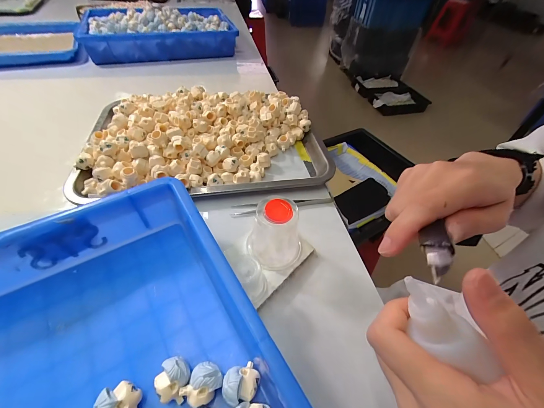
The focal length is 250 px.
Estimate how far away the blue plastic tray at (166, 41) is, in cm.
65.9
